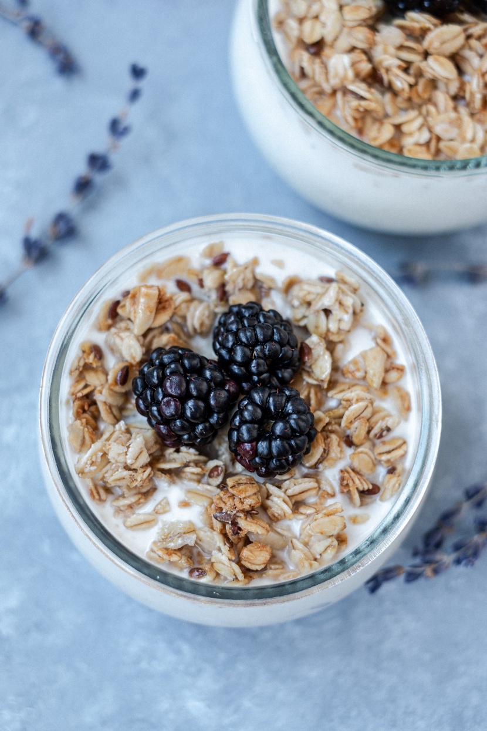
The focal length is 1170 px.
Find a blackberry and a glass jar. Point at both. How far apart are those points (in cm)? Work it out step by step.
Blackberry: at (183, 396), depth ≈ 24.8 cm
Glass jar: at (180, 585), depth ≈ 25.7 cm
Gap in the image plane ≈ 4.2 cm
Depth gap = 25.7 − 24.8 = 0.9 cm
Straight-line distance = √(gap in the image plane² + depth gap²) = √(4.2² + 0.9²) = 4.3 cm
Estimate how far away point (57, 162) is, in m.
0.331
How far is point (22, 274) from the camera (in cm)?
32.4
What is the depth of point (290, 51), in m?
0.292
